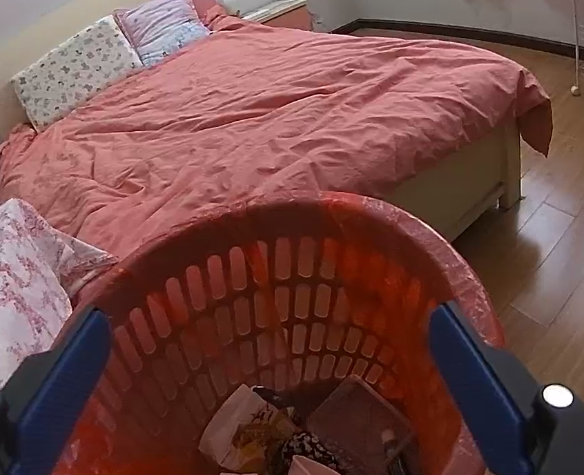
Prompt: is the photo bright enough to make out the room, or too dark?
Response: bright enough

Prompt: Give me the depth of the basket at (343, 205).
Response: About 274 mm from the camera.

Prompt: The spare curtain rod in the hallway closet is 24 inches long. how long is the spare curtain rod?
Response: 24 inches

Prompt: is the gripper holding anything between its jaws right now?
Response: nothing visible between the jaws

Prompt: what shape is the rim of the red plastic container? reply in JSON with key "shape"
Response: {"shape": "round"}

